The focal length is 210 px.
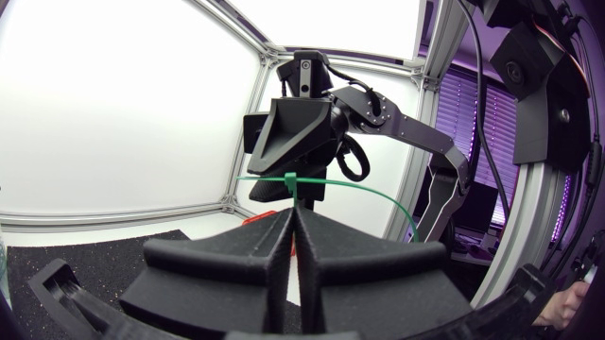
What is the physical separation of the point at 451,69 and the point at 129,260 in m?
3.226

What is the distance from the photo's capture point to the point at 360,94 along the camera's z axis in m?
0.251

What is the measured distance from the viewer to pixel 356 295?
0.036 metres

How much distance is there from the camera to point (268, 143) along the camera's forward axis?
0.471ft

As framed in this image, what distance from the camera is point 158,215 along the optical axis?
0.611m

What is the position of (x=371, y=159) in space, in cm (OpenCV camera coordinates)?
(28.9, 2.0, 76.7)

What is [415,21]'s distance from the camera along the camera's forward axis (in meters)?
0.439

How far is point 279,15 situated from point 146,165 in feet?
2.206

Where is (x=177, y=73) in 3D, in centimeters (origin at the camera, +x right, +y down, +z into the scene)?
(-38.3, -26.6, 59.7)

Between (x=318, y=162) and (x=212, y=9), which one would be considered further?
(x=212, y=9)

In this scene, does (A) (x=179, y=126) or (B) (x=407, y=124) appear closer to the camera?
(B) (x=407, y=124)

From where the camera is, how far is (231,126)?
91.3 cm

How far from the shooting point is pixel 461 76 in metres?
1.976

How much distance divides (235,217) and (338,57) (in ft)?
2.725

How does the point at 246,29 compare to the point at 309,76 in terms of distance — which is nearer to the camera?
the point at 309,76

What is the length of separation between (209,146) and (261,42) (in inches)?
20.25

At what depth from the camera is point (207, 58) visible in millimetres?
685

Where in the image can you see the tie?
(291, 180)
